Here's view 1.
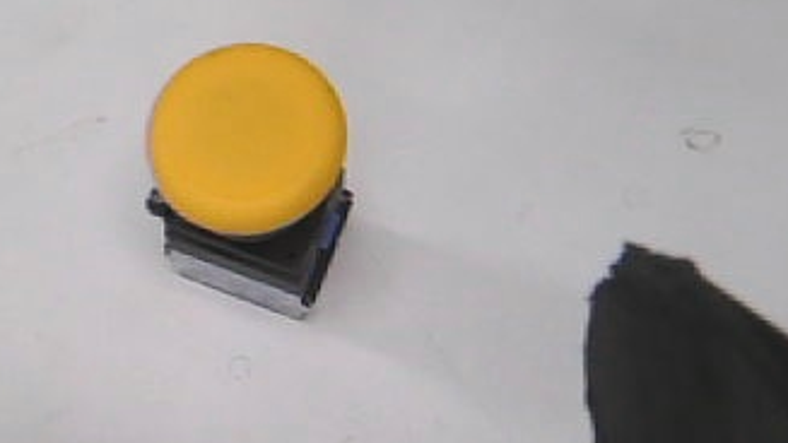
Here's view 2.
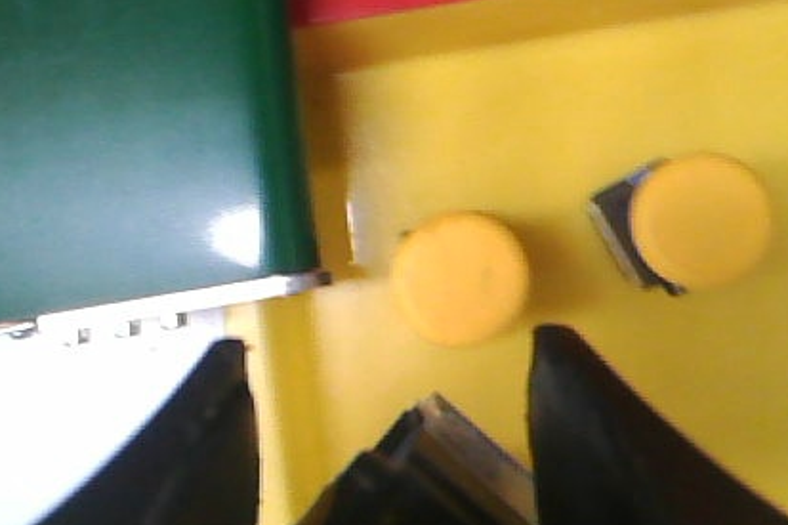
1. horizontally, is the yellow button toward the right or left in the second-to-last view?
left
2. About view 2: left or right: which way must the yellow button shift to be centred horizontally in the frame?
left
